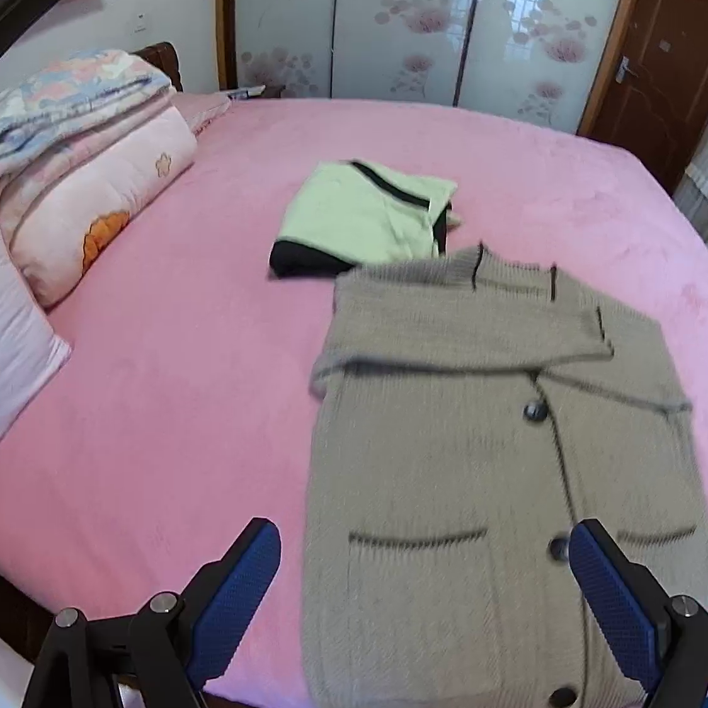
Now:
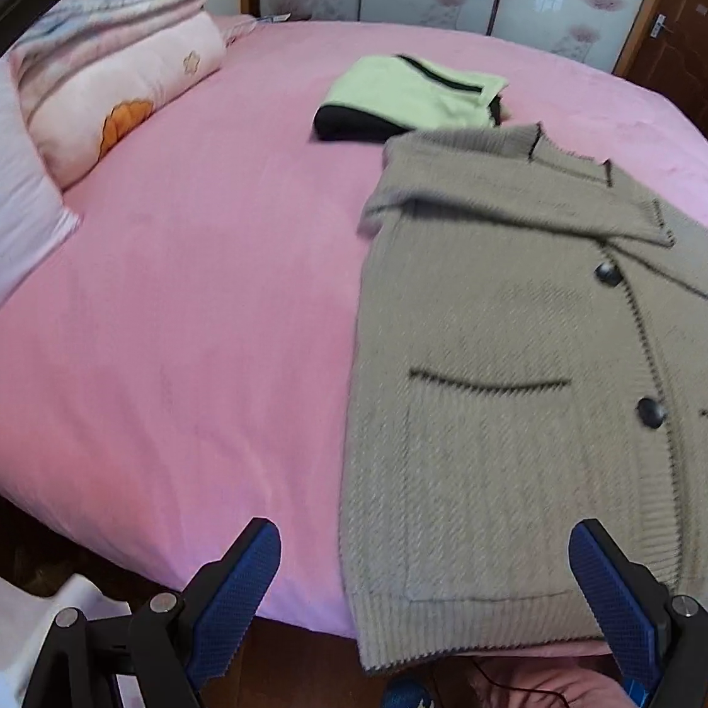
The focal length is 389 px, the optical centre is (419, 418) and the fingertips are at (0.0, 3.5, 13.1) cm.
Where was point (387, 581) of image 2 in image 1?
[338, 689]
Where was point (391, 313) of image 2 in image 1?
[335, 482]
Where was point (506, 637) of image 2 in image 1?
out of view
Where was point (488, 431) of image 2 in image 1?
[412, 581]
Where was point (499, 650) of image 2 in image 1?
out of view
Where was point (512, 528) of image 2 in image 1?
[431, 653]
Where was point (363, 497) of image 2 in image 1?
[317, 633]
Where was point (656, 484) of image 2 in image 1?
[561, 610]
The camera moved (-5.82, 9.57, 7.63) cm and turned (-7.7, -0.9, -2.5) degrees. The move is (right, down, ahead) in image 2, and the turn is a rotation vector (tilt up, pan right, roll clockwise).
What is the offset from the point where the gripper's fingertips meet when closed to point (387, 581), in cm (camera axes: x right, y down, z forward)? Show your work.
Same point in image 1: (338, 689)
Lens distortion: too large to triangulate
Depth by eye ≈ 24.7 cm
Right of the camera ≈ -2.1 cm
Down from the camera ≈ 11.0 cm
From the fingertips = (right, down, depth) - fingertips = (-2.1, 11.0, 24.7) - (0.0, 3.5, 13.1) = (-2.1, 7.5, 11.6) cm
If I closed now, would that point be between the fingertips? no
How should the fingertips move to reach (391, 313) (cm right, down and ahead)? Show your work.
Same point in image 1: (335, 482)
Lens distortion: small
With the camera's turn undone = (335, 482) rotated by (7.7, 0.9, 2.5) degrees = (341, 426)
Shift in y = 426 - 313 = 113 px
Pixels from centre = 426 - 418 = 8 px
Depth = (focal length × move down - pixels from centre × move ahead) / shift = (389 × 9.57 - 8 × 7.63) / 113 = (3722.73 - 61.04) / 113 = 3661.69 / 113 = 32.4 cm
Right of the camera ≈ -2.4 cm
Down from the camera ≈ -9.0 cm
From the fingertips = (right, down, depth) - fingertips = (-2.4, -9.0, 32.4) - (0.0, 3.5, 13.1) = (-2.4, -12.5, 19.3) cm
If I closed now, would that point be between the fingertips? no
